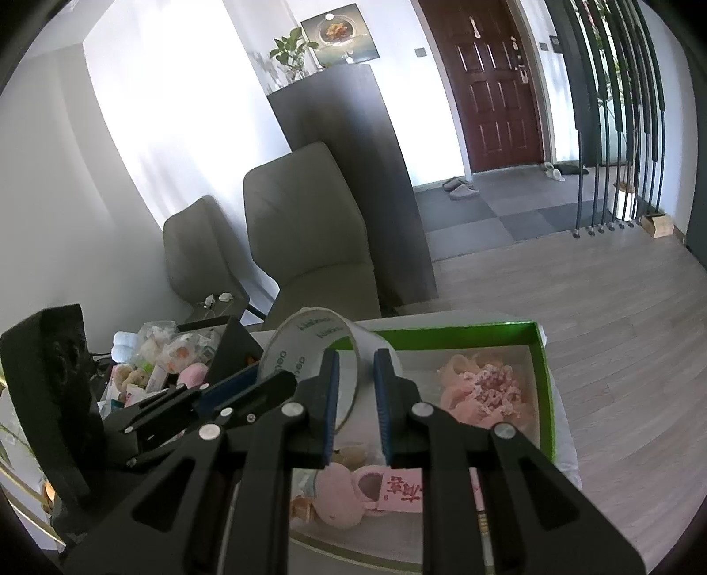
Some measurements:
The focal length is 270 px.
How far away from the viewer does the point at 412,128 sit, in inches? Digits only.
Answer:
80.5
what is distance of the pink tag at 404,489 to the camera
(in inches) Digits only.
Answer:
6.4
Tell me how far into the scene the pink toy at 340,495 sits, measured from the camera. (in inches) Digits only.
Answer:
6.1
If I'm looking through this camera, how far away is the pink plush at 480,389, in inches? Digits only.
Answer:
7.4
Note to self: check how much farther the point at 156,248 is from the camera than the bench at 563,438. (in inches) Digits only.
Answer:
37.5
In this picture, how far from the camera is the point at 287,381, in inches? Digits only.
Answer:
5.7
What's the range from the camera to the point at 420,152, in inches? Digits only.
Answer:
86.3
